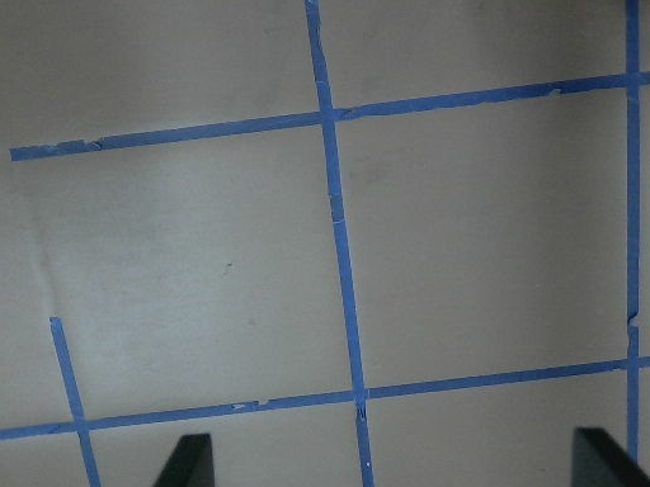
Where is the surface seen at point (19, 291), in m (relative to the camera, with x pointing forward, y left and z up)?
(0.495, 0.251, -0.039)

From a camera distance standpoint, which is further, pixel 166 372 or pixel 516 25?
pixel 166 372

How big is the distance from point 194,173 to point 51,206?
0.388 ft

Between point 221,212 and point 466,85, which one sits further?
point 221,212

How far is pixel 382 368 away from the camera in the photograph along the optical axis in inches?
19.88

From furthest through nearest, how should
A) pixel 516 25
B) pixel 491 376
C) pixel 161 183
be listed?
pixel 491 376
pixel 161 183
pixel 516 25

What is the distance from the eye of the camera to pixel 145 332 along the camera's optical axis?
1.645 ft

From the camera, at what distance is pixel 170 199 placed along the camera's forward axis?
471mm

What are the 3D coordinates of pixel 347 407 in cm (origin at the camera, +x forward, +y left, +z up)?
(51.5, -1.9, -14.3)

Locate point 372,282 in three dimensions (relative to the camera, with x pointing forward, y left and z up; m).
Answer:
(0.485, -0.039, -0.032)

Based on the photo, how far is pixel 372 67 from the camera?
0.442m

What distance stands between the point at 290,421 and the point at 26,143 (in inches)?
12.31

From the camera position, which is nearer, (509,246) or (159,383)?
(509,246)

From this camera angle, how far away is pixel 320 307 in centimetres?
49.2

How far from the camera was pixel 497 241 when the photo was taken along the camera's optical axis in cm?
47.4

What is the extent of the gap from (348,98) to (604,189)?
0.216 m

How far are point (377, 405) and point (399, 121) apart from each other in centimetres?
24.3

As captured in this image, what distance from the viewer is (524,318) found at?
0.491 metres

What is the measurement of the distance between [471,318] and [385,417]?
11.6 centimetres

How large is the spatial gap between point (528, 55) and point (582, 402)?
29.8cm

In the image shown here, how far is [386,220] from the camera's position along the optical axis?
0.472 metres

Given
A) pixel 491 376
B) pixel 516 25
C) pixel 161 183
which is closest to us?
pixel 516 25

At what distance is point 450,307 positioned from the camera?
1.606ft
